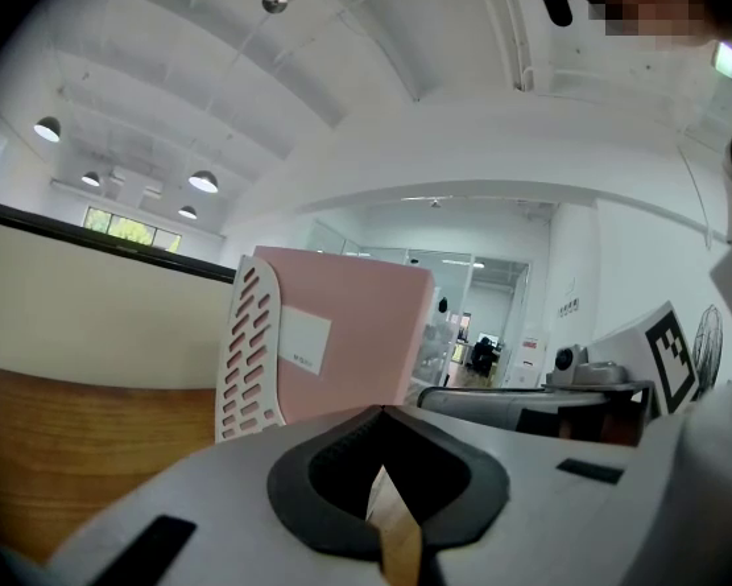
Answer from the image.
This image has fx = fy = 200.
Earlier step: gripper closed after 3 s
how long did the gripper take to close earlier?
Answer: 3 s
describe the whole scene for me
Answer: A wide-angle view from a gripper in a bright white office or lab, with dark jaws at the bottom centre. A pink folder or box sits in a white slotted holder just beyond them, with a wood surface on the left. Behind it are glass partitions and a doorway, with dome lamps hanging from the ceiling and a black and white marker on the right.
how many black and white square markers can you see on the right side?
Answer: One marker
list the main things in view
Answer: Pink folder or box, white slotted holder, gripper jaws, hanging lamps, wood surface, black and white marker, glass partition
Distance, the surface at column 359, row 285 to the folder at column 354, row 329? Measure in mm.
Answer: 38 millimeters
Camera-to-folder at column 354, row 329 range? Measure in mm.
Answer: 169 millimeters
